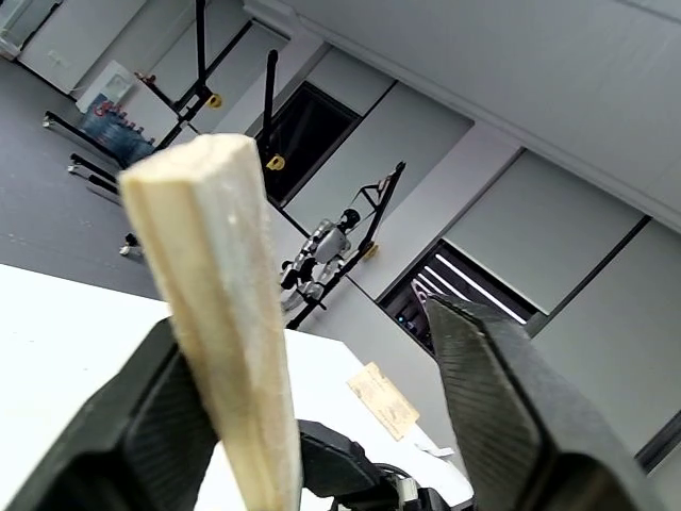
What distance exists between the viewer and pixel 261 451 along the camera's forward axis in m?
0.076

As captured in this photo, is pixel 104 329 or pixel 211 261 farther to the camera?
pixel 104 329

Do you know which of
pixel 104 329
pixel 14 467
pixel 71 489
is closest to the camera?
pixel 71 489

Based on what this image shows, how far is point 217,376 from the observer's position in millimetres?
66

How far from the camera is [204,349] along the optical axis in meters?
0.063

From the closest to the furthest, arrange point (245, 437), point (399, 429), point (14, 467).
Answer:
point (245, 437)
point (14, 467)
point (399, 429)

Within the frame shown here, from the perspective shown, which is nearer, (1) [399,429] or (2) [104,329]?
(2) [104,329]

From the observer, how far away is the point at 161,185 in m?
0.053

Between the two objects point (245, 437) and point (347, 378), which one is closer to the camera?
point (245, 437)

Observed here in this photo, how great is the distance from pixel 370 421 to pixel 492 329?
3.079 ft

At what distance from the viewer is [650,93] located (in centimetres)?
154.1

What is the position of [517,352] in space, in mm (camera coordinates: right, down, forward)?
(34, 14, 62)

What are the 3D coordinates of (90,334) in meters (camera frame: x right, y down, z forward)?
(-0.315, 0.071, 0.409)

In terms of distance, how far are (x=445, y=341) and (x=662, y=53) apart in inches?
85.19

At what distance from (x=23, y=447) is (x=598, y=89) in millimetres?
2474

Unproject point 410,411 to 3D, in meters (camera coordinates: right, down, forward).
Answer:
(0.221, 0.422, 1.024)

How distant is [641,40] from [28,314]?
7.516ft

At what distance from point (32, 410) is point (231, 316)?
35.6 cm

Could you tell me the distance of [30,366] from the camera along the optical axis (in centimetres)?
31.5

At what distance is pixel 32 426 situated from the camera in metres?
0.274

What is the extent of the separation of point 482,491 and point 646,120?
2.376m

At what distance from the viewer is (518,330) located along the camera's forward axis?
0.069 m

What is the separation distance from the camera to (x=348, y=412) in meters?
0.836
